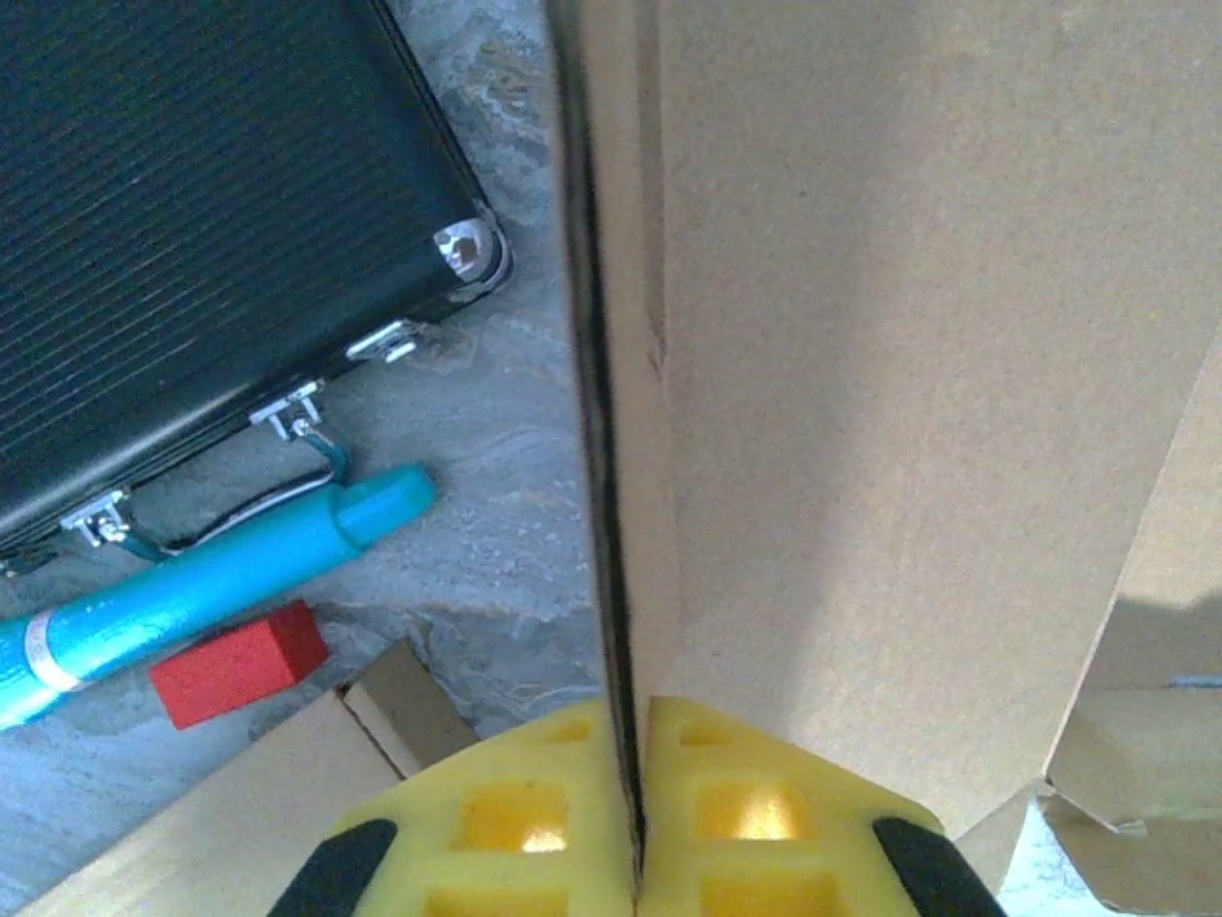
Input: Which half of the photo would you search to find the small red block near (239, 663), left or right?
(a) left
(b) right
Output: a
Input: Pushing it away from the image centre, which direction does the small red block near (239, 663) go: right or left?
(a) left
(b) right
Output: a
